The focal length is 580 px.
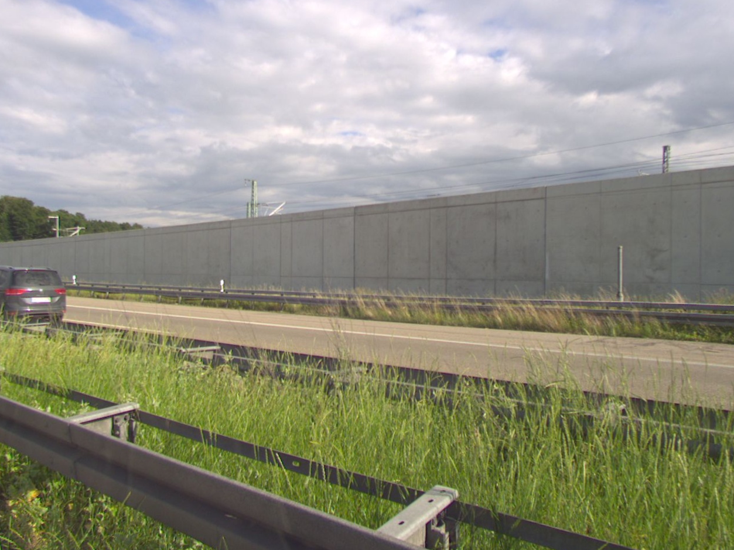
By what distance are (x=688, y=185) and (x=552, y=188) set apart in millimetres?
4747

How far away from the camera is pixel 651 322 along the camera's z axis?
17.0m

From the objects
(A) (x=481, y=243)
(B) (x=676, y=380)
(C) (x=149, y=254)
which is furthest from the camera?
(C) (x=149, y=254)

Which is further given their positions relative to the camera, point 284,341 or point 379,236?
point 379,236

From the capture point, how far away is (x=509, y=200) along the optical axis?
25768 millimetres

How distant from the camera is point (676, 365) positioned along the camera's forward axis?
10741 millimetres

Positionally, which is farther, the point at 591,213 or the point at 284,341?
the point at 591,213

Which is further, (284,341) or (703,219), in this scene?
(703,219)

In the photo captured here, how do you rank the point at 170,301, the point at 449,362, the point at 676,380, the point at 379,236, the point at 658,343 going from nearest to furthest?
1. the point at 676,380
2. the point at 449,362
3. the point at 658,343
4. the point at 379,236
5. the point at 170,301

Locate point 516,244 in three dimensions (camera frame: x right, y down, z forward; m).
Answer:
(6.33, -1.26, 25.54)

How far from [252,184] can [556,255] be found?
154 ft

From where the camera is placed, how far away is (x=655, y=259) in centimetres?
2243

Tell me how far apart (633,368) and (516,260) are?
15.5 metres

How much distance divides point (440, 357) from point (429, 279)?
16.9 m

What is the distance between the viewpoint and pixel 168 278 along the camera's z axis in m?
40.8

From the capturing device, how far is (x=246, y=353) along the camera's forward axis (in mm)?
11233

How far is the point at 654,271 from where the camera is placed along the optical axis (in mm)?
22481

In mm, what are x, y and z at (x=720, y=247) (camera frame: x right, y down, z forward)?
(12087, -933, 21270)

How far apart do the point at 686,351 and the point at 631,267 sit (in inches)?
410

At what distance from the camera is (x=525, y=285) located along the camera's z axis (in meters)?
25.4

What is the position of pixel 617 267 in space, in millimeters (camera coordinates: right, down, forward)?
(9483, -284, 23189)

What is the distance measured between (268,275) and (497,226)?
14.5 meters

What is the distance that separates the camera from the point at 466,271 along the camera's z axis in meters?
26.9
